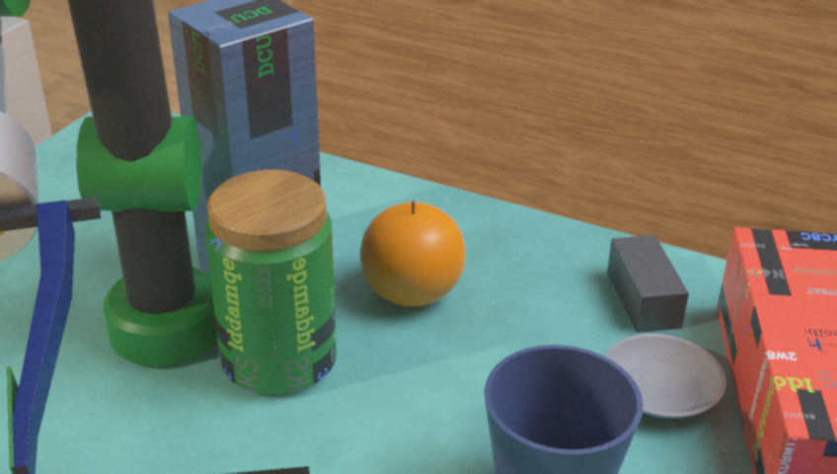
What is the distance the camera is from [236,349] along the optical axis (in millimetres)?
683

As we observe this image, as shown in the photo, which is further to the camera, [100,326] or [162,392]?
[100,326]

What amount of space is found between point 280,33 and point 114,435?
268 mm

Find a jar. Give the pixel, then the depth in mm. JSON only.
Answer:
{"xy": [272, 280], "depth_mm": 645}

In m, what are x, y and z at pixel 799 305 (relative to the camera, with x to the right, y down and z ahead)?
(0.234, 0.042, 0.674)

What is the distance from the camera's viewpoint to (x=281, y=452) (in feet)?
2.175

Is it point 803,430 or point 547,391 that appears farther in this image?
point 547,391

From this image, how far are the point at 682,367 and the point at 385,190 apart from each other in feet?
0.983

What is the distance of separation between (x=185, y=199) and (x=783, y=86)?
682mm

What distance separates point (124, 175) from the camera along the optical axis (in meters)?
0.648

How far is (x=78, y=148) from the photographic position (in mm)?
646

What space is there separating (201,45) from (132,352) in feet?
0.668

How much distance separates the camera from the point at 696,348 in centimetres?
72.2

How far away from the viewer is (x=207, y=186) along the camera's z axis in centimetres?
74.8

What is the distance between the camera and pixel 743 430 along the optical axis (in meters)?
0.680

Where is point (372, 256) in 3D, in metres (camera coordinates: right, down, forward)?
(-0.031, 0.013, 0.748)

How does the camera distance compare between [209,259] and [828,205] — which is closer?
[209,259]

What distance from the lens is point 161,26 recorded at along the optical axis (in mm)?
2637
